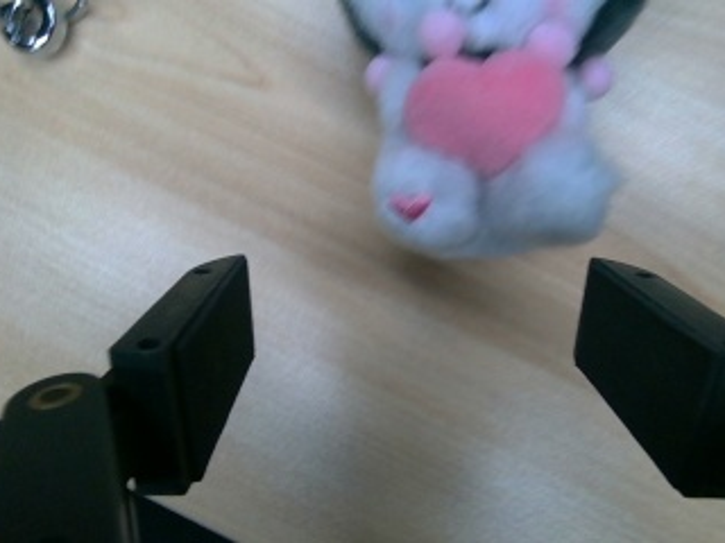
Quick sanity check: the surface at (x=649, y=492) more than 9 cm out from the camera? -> Yes
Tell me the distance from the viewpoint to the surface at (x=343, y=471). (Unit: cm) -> Roughly 15.3 cm from the viewpoint.
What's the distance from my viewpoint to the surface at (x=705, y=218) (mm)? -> Roughly 139 mm from the viewpoint.
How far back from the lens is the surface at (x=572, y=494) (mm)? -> About 147 mm.
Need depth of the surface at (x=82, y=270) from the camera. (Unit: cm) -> Its depth is about 15.7 cm.
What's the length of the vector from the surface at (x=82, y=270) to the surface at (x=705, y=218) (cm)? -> It's about 18.9 cm.
